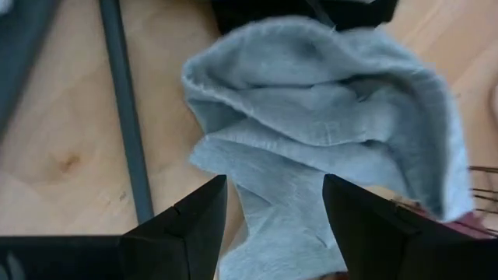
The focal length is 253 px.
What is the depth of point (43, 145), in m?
0.121
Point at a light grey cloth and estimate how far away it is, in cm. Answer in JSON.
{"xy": [312, 117], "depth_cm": 13.1}
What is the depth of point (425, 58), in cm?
21.0
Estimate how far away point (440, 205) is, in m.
0.131
